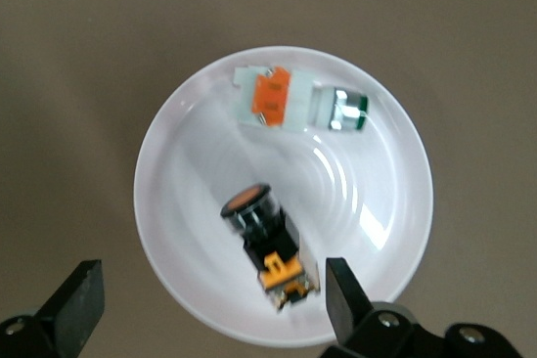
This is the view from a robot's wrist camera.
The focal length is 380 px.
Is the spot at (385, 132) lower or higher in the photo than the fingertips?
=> higher
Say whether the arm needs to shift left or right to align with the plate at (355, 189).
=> right
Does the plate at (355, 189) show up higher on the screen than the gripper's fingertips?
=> yes
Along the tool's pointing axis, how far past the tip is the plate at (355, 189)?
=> 82 millimetres
